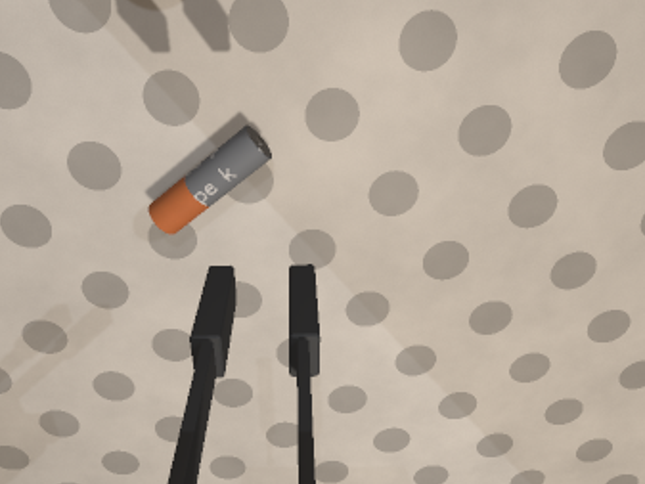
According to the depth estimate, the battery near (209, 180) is 25.0 cm from the camera.
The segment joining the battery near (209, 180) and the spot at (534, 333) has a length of 24.0 cm.
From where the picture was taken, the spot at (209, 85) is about 24.6 cm away.
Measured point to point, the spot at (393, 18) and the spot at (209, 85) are 9.5 cm apart.
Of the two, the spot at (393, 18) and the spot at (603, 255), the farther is the spot at (603, 255).
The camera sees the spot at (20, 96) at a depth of 24.2 cm.
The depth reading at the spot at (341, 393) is 36.3 cm.
